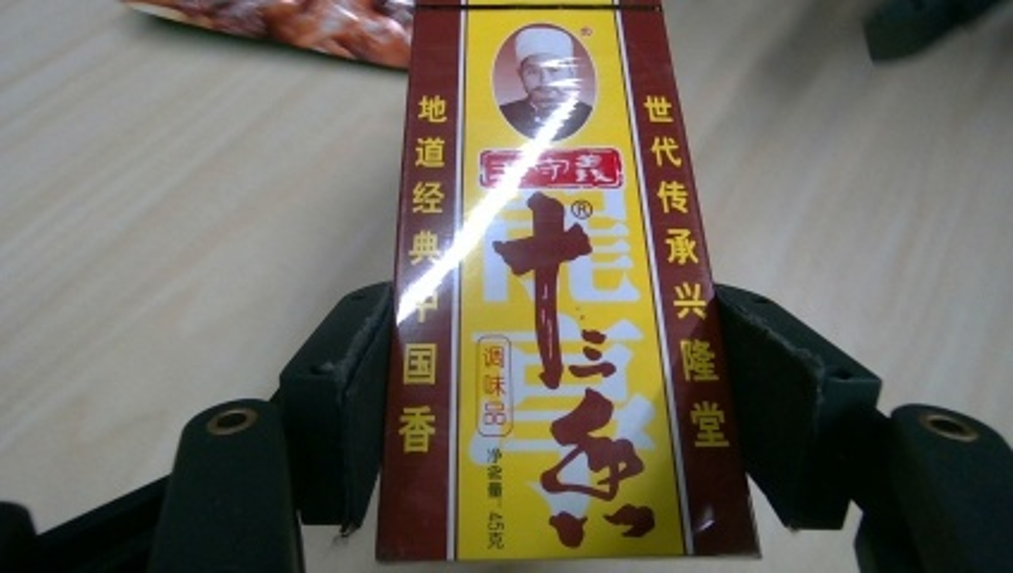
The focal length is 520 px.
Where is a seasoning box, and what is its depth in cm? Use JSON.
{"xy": [560, 438], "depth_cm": 7.3}
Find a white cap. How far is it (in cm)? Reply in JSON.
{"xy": [538, 41], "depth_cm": 10.1}
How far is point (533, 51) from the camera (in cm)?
9.9
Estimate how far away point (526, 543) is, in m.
0.07
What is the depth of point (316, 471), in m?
0.06
